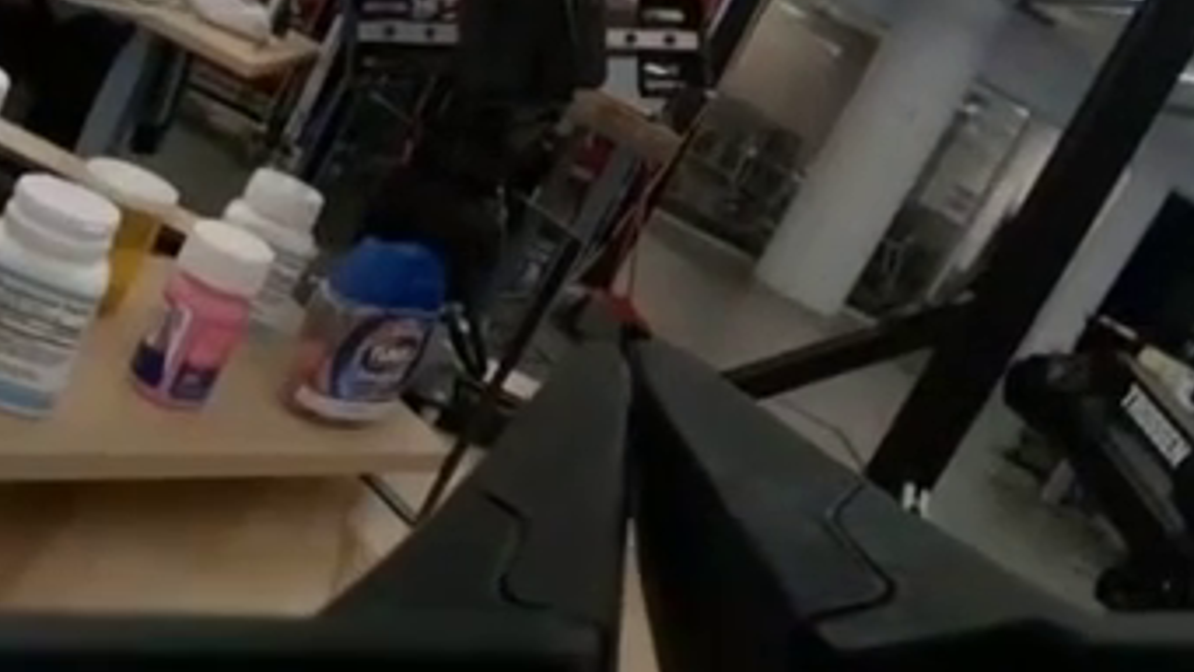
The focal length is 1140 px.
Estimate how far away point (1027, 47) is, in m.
4.519
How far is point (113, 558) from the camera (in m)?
0.458
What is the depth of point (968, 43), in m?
4.534
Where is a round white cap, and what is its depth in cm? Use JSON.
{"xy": [229, 260], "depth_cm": 48.9}
